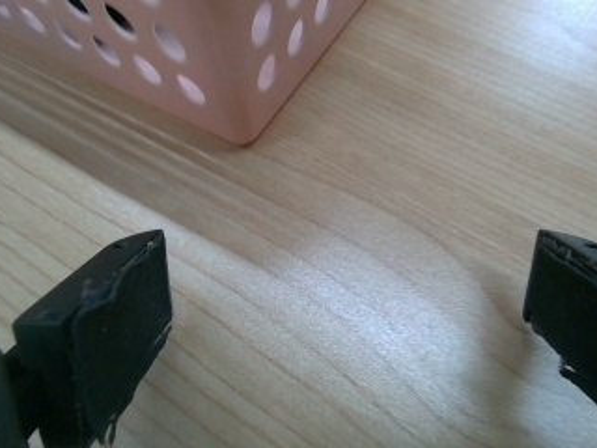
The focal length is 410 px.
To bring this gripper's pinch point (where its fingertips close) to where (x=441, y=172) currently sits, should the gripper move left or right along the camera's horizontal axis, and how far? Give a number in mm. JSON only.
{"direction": "right", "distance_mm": 30}

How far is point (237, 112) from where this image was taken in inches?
4.33

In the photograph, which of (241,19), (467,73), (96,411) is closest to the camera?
(96,411)

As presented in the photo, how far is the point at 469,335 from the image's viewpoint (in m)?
0.100

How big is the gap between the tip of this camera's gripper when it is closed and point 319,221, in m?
0.010

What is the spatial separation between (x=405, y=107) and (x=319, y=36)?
0.035 m

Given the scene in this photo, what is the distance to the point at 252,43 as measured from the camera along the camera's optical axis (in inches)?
3.74

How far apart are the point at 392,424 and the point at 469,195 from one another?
6.5cm

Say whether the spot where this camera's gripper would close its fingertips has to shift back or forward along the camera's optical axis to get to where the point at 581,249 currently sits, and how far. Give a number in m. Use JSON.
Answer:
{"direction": "back", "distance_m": 0.041}

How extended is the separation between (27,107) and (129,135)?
0.039m

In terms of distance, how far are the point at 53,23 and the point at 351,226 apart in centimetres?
10.5

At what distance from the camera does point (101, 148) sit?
0.129 m

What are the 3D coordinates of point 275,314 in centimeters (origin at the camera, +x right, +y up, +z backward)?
(-0.6, -2.3, -10.5)

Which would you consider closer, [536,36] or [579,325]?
[579,325]

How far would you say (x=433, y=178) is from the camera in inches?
4.66

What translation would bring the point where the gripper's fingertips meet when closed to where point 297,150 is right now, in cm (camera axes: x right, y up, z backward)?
(-1.3, 2.9, -1.3)

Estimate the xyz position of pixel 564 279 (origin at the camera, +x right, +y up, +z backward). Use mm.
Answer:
(49, -10, -73)

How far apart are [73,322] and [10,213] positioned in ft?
0.275

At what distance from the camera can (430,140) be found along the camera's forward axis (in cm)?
12.4

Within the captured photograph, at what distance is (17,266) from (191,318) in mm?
53

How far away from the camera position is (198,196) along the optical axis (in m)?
0.120

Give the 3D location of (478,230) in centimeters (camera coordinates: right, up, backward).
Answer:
(5.0, -0.2, -11.1)

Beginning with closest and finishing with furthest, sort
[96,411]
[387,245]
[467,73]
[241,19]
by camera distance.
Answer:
[96,411]
[241,19]
[387,245]
[467,73]

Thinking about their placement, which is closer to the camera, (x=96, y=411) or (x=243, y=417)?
(x=96, y=411)

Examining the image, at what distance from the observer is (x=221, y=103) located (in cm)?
10.7

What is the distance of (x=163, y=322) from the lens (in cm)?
8.9

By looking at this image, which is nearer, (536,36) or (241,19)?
(241,19)
